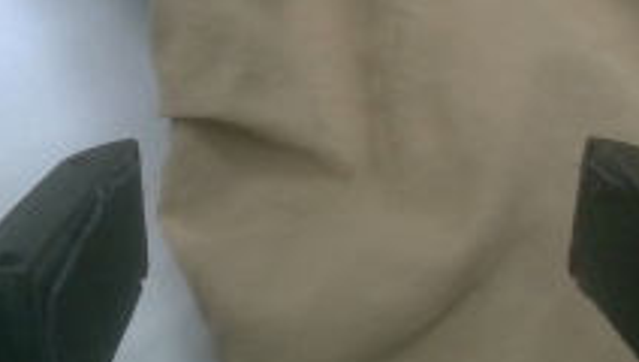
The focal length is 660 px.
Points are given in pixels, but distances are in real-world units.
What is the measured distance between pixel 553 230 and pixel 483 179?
0.021 m

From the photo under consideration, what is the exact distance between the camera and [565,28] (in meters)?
0.187

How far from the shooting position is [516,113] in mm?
174

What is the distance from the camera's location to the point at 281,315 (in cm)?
13.1

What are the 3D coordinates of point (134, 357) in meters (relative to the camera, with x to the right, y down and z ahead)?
(-0.040, 0.037, 0.140)

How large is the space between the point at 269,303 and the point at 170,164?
4.3 centimetres

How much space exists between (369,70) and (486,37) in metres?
0.035

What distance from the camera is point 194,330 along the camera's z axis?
0.137m

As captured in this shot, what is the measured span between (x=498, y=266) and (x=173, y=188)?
3.08 inches

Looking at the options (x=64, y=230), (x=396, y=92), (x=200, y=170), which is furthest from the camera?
(x=396, y=92)

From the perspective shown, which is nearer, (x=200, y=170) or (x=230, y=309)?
(x=230, y=309)

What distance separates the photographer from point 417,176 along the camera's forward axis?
0.545 feet

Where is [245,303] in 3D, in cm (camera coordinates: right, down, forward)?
(-1.5, 2.4, 13.2)

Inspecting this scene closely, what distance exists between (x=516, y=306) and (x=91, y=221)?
0.344 ft

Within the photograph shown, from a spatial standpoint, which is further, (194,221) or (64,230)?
(194,221)

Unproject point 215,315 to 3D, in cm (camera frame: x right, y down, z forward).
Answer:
(-2.1, 2.7, 13.1)

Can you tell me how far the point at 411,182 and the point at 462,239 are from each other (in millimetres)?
19

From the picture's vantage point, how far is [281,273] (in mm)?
140

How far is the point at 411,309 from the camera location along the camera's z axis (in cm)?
14.0

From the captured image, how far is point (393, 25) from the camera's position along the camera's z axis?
183 millimetres

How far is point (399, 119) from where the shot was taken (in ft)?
0.569

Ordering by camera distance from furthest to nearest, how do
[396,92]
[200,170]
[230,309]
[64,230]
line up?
[396,92]
[200,170]
[230,309]
[64,230]

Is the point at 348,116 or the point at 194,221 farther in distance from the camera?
the point at 348,116
